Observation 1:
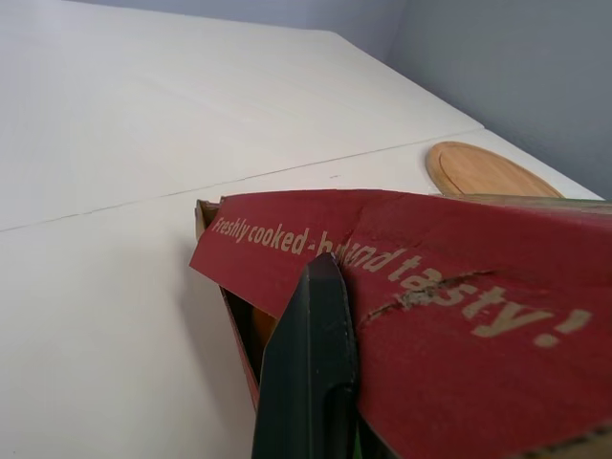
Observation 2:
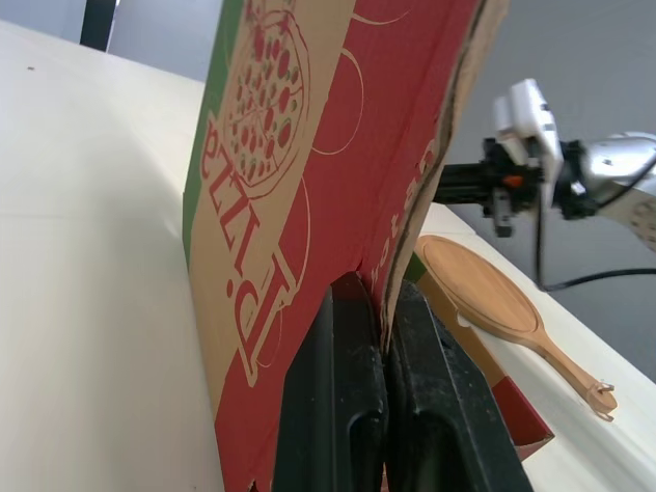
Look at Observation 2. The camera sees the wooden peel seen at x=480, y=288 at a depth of 539 millimetres.
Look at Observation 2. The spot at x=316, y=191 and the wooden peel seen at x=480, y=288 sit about 467 millimetres from each other.
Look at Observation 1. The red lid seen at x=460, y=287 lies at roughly 62 millimetres from the camera.
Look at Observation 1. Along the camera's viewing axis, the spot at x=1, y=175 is 237 millimetres out.
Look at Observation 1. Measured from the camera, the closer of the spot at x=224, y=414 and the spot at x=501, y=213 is the spot at x=501, y=213.
